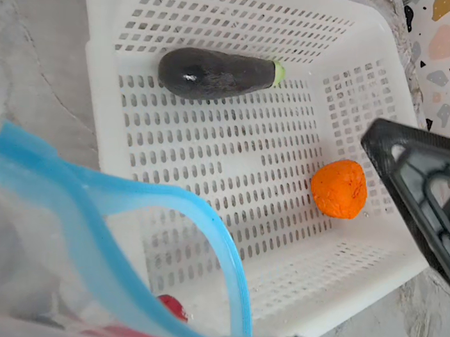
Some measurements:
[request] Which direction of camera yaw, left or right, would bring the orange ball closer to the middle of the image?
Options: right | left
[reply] right
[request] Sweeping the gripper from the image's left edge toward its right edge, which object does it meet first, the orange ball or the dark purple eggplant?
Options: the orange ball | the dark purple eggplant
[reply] the dark purple eggplant
